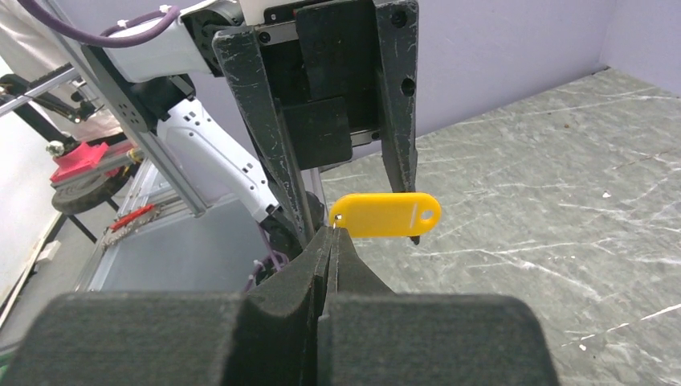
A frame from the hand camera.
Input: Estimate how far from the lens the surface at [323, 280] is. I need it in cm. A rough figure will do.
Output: It's roughly 9 cm from the lens.
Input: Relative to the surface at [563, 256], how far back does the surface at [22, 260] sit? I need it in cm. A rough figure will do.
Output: 185 cm.
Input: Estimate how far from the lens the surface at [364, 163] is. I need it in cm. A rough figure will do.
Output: I'd say 78 cm.
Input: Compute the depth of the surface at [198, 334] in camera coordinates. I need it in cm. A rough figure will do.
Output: Somewhere near 3 cm.
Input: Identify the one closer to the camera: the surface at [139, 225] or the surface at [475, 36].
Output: The surface at [475, 36] is closest.
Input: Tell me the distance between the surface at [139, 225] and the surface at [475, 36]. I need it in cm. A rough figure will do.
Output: They're about 90 cm apart.
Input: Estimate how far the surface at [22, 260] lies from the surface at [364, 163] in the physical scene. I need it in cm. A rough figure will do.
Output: Estimated: 278 cm.
